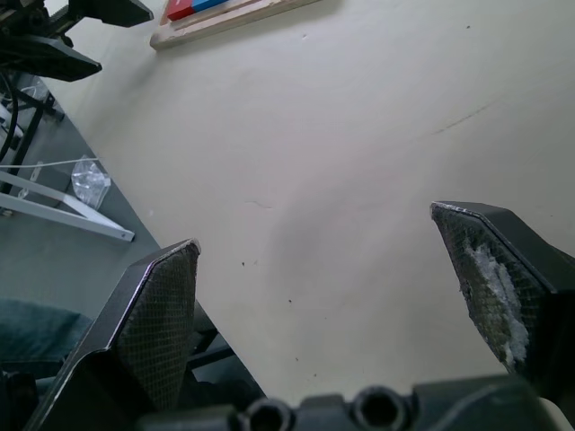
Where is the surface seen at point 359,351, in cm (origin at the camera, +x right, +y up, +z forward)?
(2.6, -4.6, 12.0)

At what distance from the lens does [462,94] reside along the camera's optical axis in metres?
0.132

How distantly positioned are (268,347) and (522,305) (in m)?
0.097

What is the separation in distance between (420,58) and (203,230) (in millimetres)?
125

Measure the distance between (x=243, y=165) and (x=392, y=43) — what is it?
0.088m

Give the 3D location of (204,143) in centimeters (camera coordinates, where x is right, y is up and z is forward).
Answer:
(-4.4, 4.1, 19.9)

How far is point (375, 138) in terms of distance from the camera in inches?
5.72

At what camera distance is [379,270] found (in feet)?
0.411

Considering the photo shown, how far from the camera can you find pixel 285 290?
0.143m

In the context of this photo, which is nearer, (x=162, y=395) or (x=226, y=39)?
(x=162, y=395)

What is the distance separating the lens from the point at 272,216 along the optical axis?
15.9 centimetres

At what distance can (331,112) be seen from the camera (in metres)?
0.161

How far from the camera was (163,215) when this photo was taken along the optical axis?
0.195 meters

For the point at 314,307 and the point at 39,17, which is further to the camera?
the point at 39,17

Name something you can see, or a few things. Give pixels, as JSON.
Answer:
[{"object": "grey floor", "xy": [63, 260]}]

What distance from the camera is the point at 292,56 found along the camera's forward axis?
185 mm

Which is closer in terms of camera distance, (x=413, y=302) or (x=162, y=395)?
(x=162, y=395)

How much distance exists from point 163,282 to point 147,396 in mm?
23
